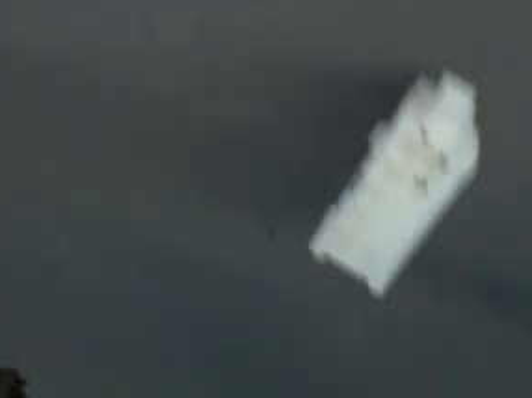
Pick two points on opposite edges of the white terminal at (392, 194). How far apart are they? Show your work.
Actual size ~ 3.6 cm
Edges: (339, 265), (473, 87)
Size in pixels = sqrt((473 - 339)**2 + (265 - 87)**2) = 223 px
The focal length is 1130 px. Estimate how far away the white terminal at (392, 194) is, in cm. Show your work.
Depth = focal length * actual size / size in pixels = 1130 * 3.6 / 223 = 18.2 cm
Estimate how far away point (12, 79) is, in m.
0.20
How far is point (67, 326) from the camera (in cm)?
21.3
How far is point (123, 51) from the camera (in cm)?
19.5
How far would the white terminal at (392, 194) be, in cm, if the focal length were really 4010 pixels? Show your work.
Depth = focal length * actual size / size in pixels = 4010 * 3.6 / 223 = 64.7 cm
